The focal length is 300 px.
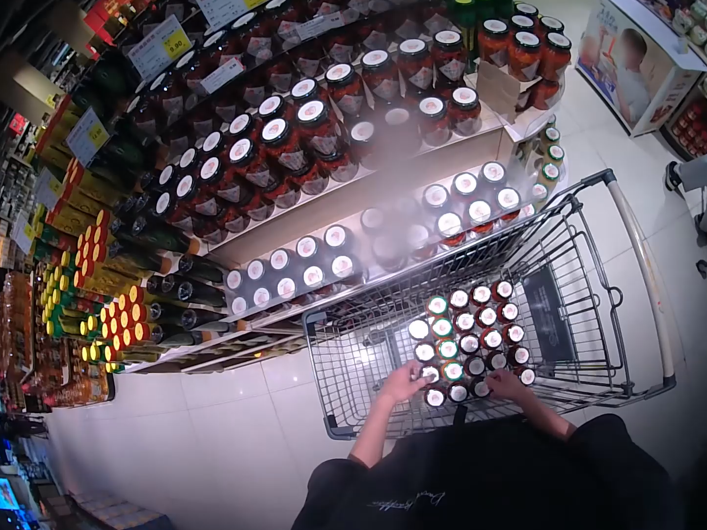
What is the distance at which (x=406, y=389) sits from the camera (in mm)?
591

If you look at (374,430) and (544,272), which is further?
(544,272)

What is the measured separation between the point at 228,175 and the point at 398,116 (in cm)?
35.5

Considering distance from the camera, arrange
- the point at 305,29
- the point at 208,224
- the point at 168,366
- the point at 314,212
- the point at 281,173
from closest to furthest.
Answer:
the point at 305,29, the point at 281,173, the point at 208,224, the point at 314,212, the point at 168,366

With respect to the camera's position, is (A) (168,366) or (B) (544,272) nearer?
(B) (544,272)

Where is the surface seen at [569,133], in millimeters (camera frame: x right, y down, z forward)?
(1357, -843, 1429)

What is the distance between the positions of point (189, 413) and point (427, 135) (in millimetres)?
2622

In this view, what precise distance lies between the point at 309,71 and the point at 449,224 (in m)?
0.466

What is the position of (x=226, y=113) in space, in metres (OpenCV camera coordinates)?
(-0.306, -0.346, 0.597)

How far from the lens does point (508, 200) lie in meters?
0.584

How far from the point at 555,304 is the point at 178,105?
40.66 inches

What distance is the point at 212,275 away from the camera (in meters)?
0.815

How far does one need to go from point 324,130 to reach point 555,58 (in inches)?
19.78

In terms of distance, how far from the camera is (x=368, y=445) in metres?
0.479

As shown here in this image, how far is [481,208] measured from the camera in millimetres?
600

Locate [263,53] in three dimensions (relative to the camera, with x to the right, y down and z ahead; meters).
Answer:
(-0.197, -0.427, 0.487)

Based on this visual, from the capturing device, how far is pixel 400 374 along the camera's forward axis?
0.613m

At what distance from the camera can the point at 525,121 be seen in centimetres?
57.3

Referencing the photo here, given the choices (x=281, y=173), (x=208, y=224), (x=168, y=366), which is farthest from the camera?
(x=168, y=366)

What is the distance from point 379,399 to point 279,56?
73.7 centimetres

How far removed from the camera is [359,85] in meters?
0.513

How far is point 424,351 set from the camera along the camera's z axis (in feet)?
2.860

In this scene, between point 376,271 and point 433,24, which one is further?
point 376,271
